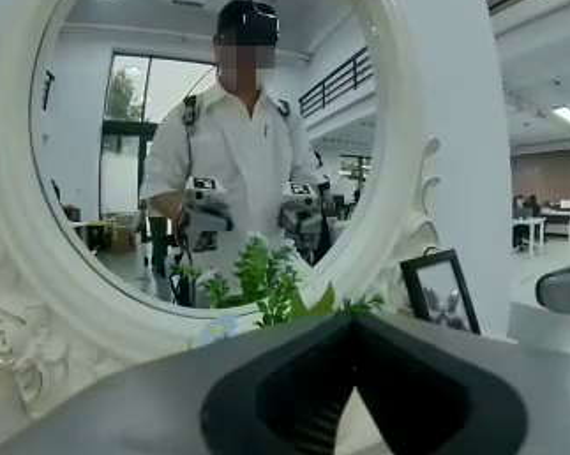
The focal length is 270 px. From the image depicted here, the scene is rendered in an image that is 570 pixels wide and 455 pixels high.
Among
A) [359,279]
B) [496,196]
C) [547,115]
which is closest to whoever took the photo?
[359,279]

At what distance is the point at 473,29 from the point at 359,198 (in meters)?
0.587

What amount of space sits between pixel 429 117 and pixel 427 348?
434mm

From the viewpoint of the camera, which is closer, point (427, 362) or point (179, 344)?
point (427, 362)

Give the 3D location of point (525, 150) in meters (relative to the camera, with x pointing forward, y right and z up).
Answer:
(4.040, 5.072, 1.483)

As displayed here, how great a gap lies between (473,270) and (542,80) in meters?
4.192

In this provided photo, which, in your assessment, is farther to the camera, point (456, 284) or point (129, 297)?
point (456, 284)

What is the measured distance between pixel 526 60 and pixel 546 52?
0.311 metres

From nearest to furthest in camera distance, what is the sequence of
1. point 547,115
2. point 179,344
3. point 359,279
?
point 179,344
point 359,279
point 547,115

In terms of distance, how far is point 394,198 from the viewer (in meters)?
0.352

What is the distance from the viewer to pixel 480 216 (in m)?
0.467

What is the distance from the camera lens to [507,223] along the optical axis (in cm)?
53.3

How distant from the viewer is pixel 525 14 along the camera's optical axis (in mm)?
1341

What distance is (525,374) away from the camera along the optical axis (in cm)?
4.5

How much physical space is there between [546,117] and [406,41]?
207.34 inches

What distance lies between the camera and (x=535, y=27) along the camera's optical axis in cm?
133.3

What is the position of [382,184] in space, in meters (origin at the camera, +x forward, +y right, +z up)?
(0.359, 0.138, 0.060)

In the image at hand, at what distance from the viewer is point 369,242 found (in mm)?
346

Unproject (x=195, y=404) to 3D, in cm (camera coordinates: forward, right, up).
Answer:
(5.5, -2.1, -3.9)

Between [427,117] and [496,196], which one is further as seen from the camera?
[496,196]

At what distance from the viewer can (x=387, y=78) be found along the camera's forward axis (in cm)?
34.8

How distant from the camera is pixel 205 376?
0.067 meters

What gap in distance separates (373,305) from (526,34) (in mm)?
3163
